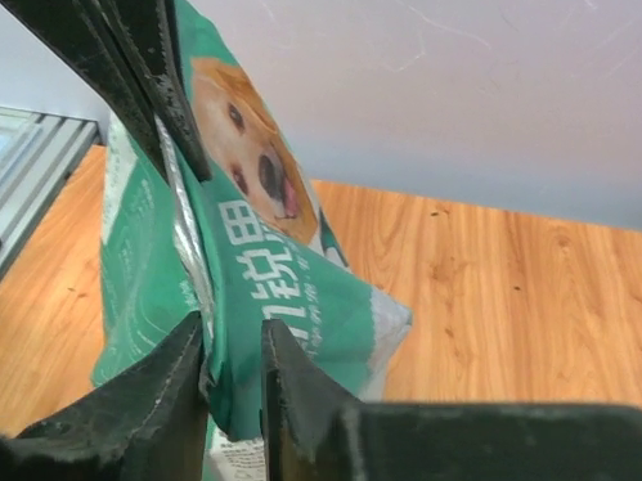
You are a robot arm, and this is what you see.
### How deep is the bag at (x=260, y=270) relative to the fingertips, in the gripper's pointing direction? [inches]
0.9

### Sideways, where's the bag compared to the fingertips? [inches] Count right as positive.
0.3

